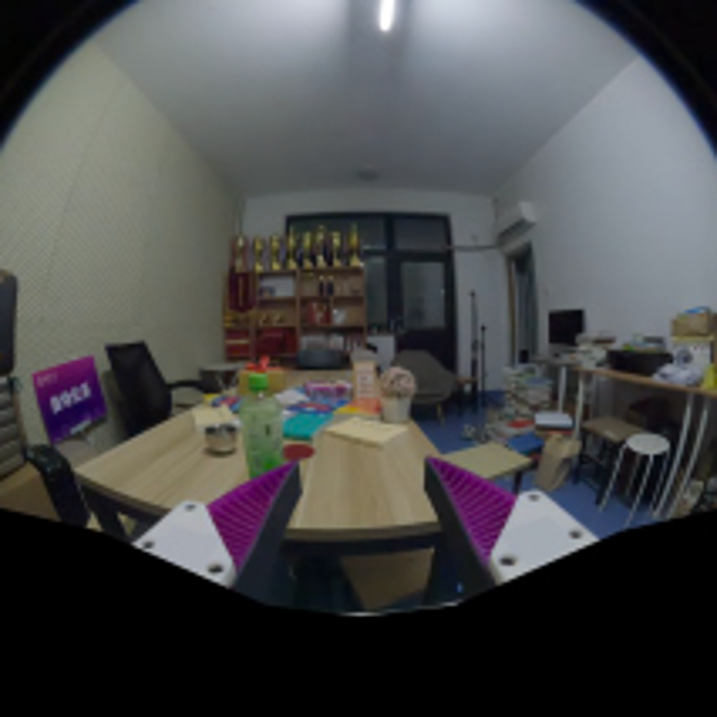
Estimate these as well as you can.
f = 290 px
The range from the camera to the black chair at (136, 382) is 141.9cm.
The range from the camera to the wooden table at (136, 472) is 42.2cm.
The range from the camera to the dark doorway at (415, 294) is 382.9cm.
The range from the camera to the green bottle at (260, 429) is 40.4cm.
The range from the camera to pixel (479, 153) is 253.4cm.
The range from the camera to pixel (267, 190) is 345.9cm.
